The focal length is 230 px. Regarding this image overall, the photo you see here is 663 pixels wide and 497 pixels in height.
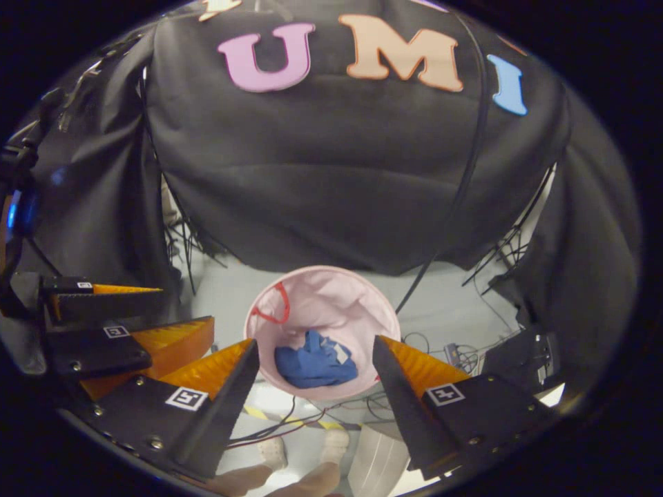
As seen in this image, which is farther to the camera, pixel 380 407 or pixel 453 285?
pixel 453 285

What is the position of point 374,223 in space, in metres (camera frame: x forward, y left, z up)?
(0.676, -0.136, 0.087)

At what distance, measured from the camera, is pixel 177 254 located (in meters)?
0.987

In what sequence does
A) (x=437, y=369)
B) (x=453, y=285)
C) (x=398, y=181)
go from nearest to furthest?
(x=437, y=369)
(x=398, y=181)
(x=453, y=285)

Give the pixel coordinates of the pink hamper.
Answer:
[353,304]

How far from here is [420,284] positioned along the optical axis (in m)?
0.830

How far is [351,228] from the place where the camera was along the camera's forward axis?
69.4 centimetres

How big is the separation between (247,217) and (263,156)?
24.9cm

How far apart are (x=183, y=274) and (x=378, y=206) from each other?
0.980 metres

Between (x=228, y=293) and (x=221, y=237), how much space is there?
28.6 centimetres

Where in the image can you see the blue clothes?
(313, 362)

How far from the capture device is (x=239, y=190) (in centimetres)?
59.8

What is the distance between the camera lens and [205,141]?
18.80 inches

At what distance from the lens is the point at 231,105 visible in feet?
1.327

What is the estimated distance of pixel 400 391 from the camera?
0.086 meters

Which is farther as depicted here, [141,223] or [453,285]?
[453,285]

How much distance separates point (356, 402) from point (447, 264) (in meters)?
0.739

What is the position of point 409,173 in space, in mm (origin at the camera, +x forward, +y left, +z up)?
(548, -217, 233)

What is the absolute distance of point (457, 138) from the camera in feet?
1.535
